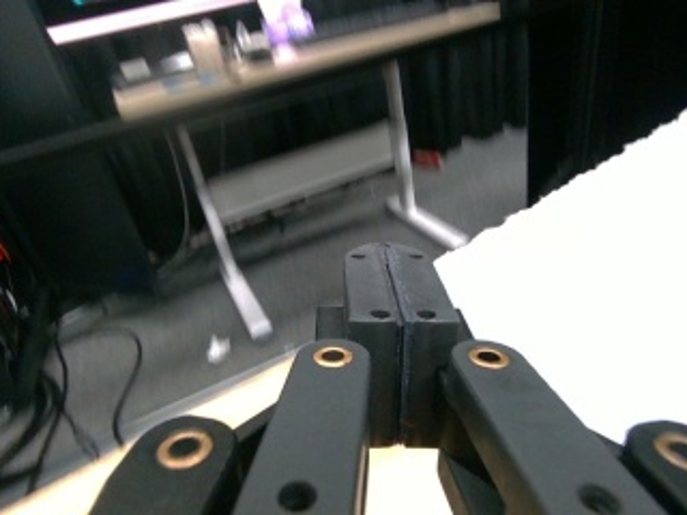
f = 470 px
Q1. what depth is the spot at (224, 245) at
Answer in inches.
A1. Estimated at 61.8 in.

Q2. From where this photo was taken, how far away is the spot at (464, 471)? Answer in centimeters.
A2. Looks like 7.2 cm.

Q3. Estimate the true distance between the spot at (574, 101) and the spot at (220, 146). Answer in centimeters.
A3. Around 117.4 cm.

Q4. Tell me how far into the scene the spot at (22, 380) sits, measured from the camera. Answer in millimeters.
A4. 1265 mm, roughly.

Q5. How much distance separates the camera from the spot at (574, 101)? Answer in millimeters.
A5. I'd say 1245 mm.

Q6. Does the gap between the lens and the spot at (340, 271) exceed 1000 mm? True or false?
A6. true

